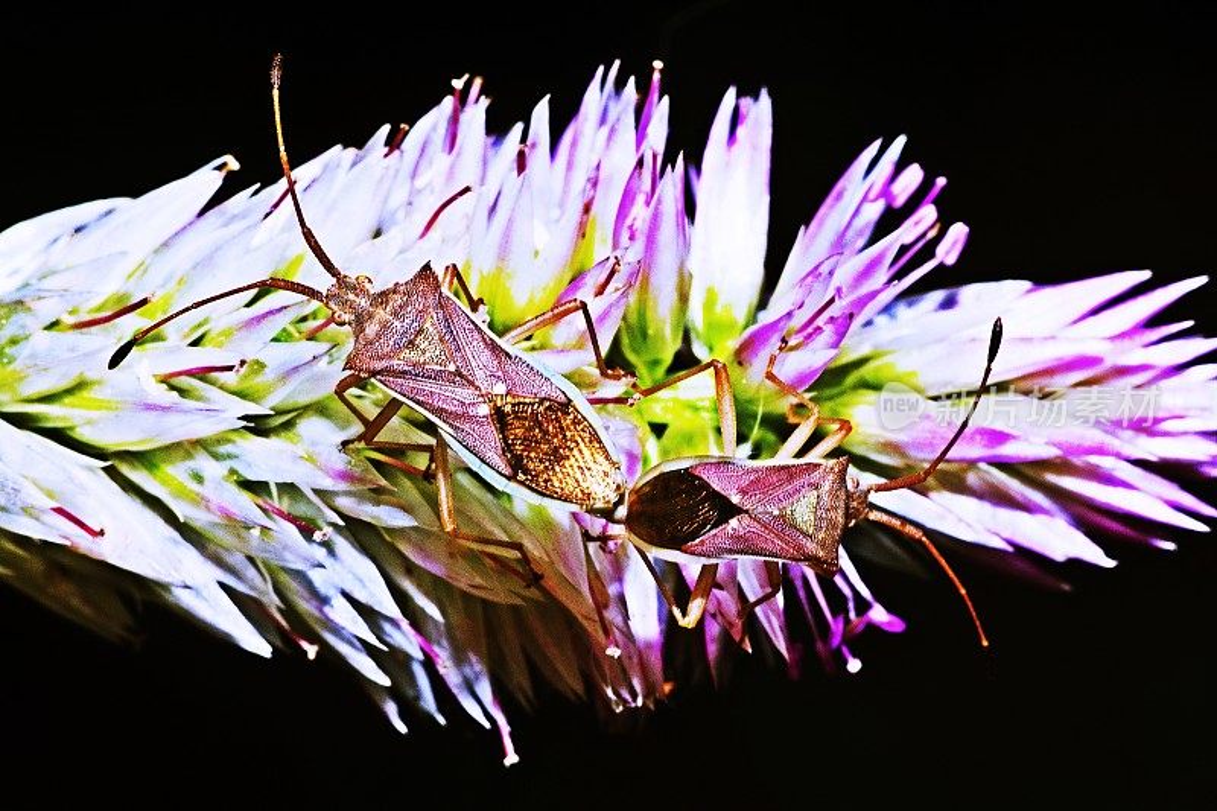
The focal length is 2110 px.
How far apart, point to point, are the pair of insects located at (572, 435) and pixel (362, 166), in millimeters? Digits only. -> 10
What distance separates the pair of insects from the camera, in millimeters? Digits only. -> 60
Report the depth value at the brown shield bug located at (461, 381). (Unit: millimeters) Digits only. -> 60
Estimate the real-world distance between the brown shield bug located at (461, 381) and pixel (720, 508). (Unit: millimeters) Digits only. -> 8
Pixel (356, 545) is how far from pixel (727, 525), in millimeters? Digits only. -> 11
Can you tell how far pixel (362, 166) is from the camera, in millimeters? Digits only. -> 60
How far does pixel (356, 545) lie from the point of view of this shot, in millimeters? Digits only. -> 62
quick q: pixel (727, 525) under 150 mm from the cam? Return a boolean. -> true
